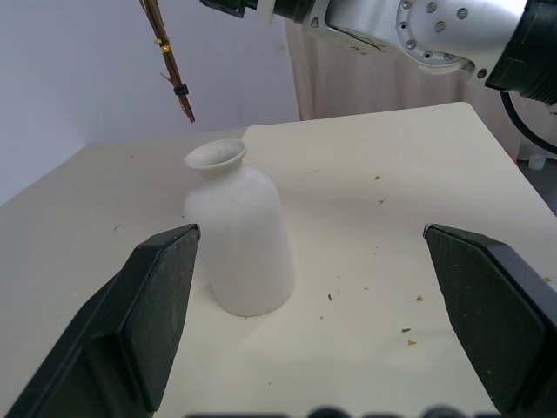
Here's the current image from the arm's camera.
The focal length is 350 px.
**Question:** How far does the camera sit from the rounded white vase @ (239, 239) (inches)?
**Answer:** approx. 10.1 in

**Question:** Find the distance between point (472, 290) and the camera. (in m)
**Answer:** approx. 0.080 m

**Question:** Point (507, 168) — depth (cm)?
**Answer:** approx. 40.5 cm

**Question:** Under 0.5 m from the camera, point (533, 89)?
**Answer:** yes

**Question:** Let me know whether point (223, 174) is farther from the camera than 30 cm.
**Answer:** no

